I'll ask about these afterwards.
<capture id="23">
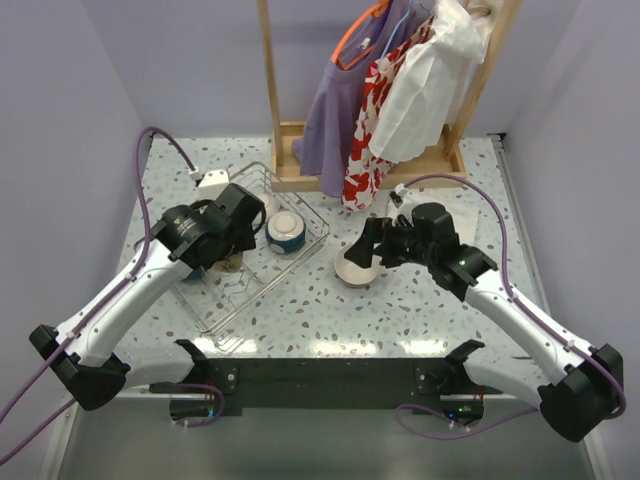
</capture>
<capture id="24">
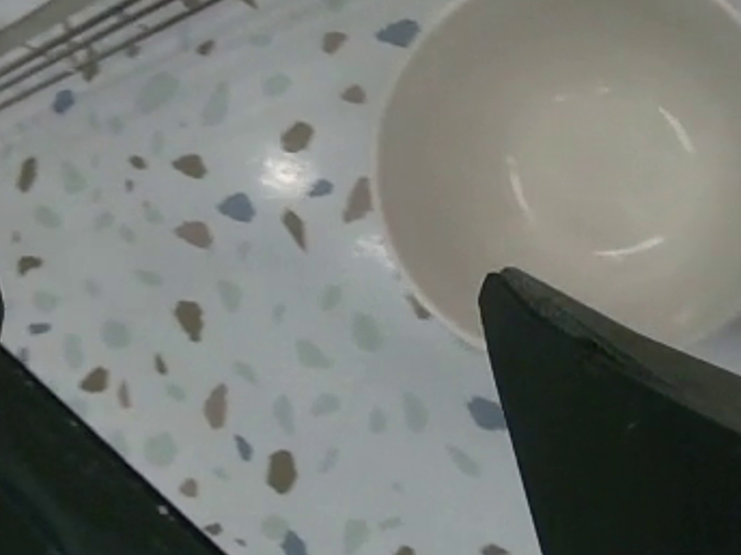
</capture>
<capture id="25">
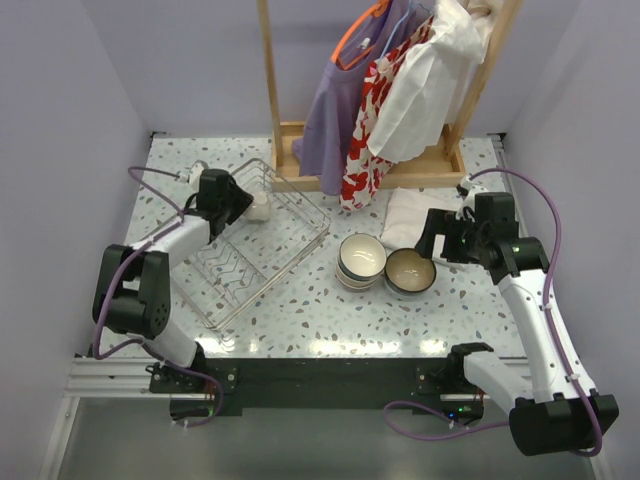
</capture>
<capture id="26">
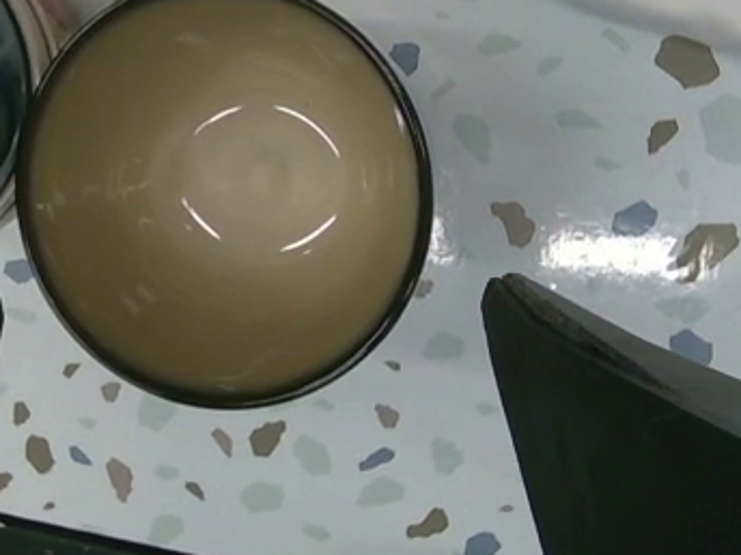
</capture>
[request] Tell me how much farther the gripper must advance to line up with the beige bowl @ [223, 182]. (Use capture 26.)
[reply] That'd be 4.2 inches.
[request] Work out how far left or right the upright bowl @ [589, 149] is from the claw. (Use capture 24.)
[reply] 4.7 inches to the right or so.
